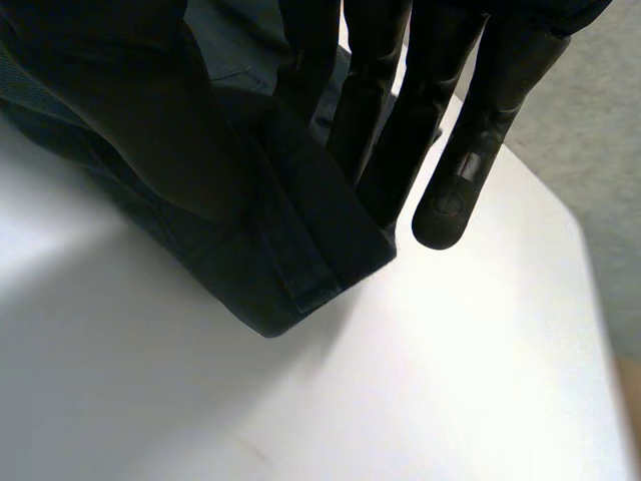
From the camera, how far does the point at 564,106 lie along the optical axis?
0.596 meters

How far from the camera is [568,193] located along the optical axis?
2.125 ft

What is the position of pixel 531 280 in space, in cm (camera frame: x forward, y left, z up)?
(43.7, -23.9, -4.8)

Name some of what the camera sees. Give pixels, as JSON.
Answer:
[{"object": "shorts", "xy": [270, 271]}]

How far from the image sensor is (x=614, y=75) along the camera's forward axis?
554 millimetres

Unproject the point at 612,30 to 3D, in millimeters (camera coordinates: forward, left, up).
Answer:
(533, -403, 282)

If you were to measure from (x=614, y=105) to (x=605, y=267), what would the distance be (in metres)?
0.272

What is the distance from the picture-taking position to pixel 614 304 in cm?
69.5

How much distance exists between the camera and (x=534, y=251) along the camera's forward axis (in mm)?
483

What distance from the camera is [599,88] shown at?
567mm

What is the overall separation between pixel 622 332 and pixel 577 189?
29.2cm

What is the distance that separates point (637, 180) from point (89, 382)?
2.438ft

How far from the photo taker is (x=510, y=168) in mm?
585

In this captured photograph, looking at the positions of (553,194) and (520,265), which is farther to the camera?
(553,194)

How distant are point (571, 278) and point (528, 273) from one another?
10.9cm

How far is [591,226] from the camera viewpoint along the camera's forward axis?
0.655 meters
